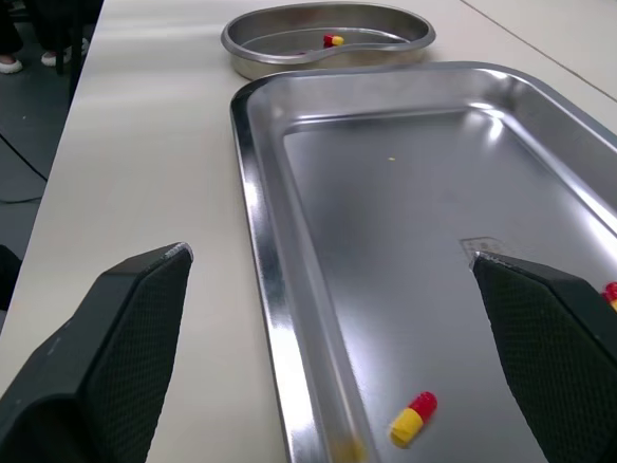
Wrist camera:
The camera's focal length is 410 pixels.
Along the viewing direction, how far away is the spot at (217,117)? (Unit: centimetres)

Around 27 centimeters.

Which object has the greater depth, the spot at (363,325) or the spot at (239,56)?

That's the spot at (239,56).

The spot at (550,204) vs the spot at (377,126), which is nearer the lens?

the spot at (550,204)

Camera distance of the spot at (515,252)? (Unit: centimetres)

It's about 20 centimeters away.

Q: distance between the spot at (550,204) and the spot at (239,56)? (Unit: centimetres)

They're about 23 centimeters apart.

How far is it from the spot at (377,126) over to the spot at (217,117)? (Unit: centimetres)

Looks like 11 centimeters.

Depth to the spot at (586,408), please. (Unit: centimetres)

About 6 centimeters from the camera.

